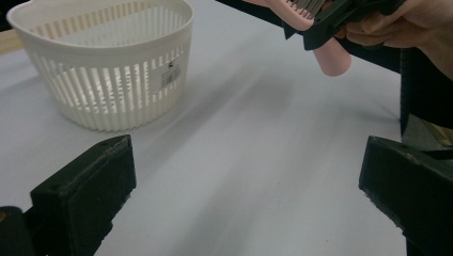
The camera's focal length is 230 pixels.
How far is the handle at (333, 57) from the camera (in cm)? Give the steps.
Real size ≈ 2.7 cm
Edge pixels: (321, 66), (345, 50)
Size in the image = sqrt((345 - 321)^2 + (66 - 50)^2) = 29 px
Depth = focal length * real size / size in the image = 230 * 2.7 / 29 = 21.4 cm
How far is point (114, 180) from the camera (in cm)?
7.5
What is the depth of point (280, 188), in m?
0.237
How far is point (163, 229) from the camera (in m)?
0.189
